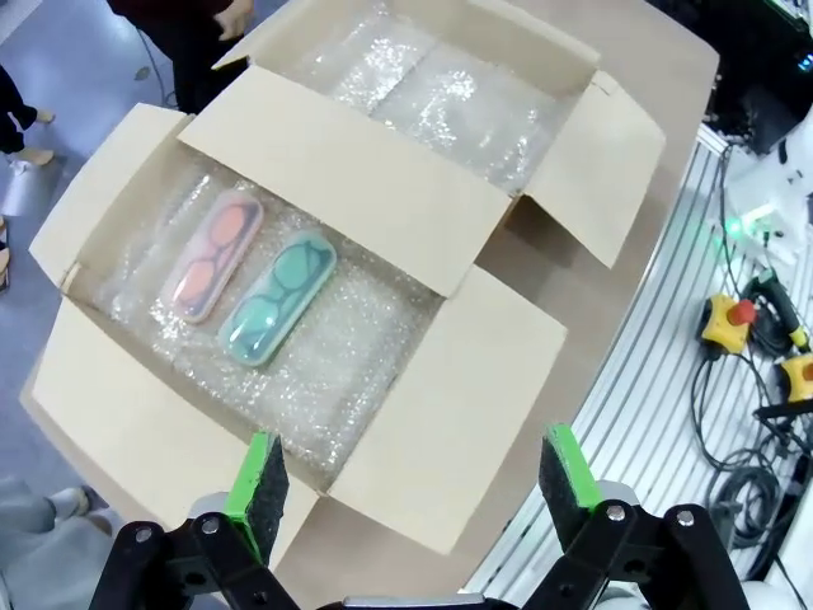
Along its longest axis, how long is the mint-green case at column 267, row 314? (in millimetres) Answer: Roughly 162 mm.
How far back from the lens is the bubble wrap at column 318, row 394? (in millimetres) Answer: The depth is 487 mm.
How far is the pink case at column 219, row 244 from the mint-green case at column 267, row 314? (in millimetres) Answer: Approximately 125 mm.
